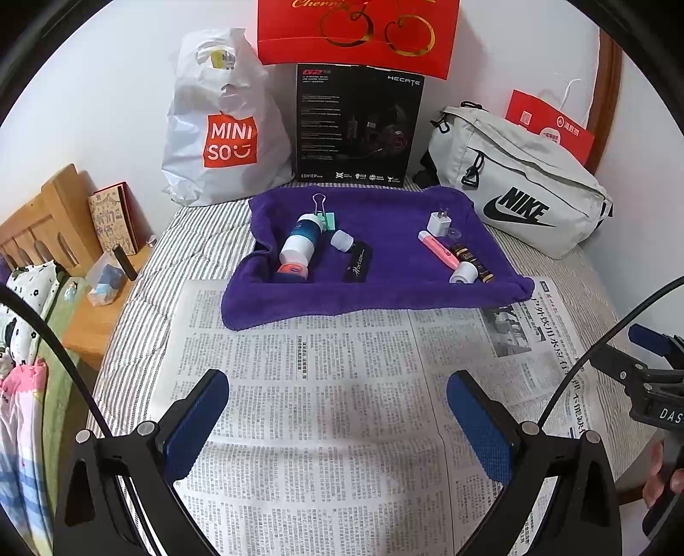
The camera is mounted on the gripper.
Operator: Of the small white cap near (342, 240) and the black Hecate box near (354, 128), which one is farther from the camera? Tell me briefly.
Robot: the black Hecate box
Operator: Of the white charger plug near (439, 223) and the spread newspaper near (342, 406), which one is farther from the camera? Tell me briefly.
Robot: the white charger plug
Operator: Of the green binder clip near (326, 216) and the black bar near (357, 267), which one is farther from the camera? Tell me briefly.
Robot: the green binder clip
Operator: Of pixel (149, 317) and the pink highlighter near (437, 248), which one is farther from the camera? Tell me briefly.
Robot: the pink highlighter near (437, 248)
Operator: Quick one: depth of pixel (257, 122)? Answer in a sentence.
Robot: The camera is 29.6 cm from pixel (257, 122).
Operator: What's the camera's distance to the white Miniso bag near (226, 128)? Answer in a sentence.
Robot: It's 30.2 cm away.
Operator: Pixel (409, 199): more than 18 cm from the lens or not? True or false?
Robot: true
